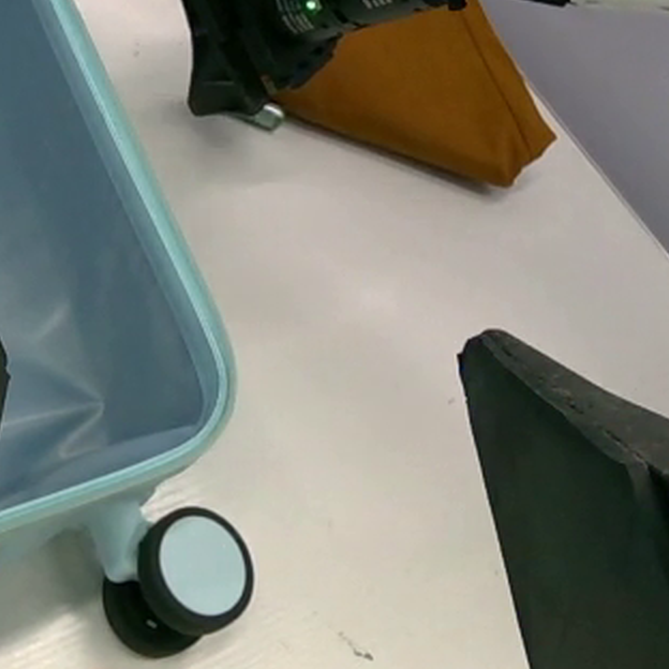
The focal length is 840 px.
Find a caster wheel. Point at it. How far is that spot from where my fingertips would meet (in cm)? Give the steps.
Where the fingertips would meet: pixel (232, 337), depth: about 14.9 cm
Caster wheel: pixel (134, 620), depth: about 37.7 cm
Ahead = object depth - fingertip depth = 37.7 - 14.9 = 22.8 cm
Right of the fingertips: about -5.3 cm
Down from the fingertips: about 15.3 cm
Straight-line distance = sqrt(ahead^2 + right^2 + down^2) = sqrt(22.8^2 + (-5.3)^2 + 15.3^2) = 28.0 cm
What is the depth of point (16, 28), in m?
0.47
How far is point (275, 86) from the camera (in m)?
0.52
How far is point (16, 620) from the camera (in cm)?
37.2
